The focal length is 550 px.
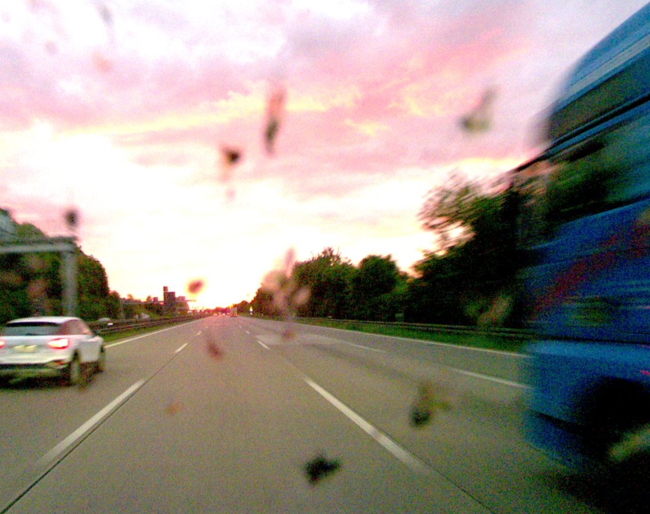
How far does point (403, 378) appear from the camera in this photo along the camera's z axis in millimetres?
12538

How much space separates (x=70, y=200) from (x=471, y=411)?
86.1 feet

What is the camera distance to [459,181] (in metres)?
32.9

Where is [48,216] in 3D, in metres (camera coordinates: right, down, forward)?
(-15.21, -2.25, 28.13)

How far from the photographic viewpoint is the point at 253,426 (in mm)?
6993

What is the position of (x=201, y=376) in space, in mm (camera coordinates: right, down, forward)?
(-2978, 2783, 12551)

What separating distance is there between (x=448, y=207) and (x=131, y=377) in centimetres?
2445

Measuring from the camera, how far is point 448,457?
5780 mm

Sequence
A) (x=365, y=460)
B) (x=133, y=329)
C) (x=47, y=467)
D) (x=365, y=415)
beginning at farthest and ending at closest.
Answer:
1. (x=133, y=329)
2. (x=365, y=415)
3. (x=365, y=460)
4. (x=47, y=467)

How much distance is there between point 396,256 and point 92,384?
45.0 metres

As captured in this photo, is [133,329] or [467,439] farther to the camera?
[133,329]

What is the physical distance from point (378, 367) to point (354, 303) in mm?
50653

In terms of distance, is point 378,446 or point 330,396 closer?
point 378,446

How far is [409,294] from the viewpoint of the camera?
43832 millimetres

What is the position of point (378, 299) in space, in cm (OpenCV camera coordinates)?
(439, 407, 5321)

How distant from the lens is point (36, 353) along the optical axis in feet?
28.1

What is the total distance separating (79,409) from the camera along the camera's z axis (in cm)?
792

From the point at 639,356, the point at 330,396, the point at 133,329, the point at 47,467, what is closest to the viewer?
the point at 639,356

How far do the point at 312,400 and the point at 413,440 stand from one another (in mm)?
2985

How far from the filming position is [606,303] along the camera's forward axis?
453 centimetres

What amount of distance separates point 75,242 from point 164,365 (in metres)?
17.0

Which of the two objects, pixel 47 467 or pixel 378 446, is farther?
pixel 378 446

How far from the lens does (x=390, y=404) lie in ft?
29.2
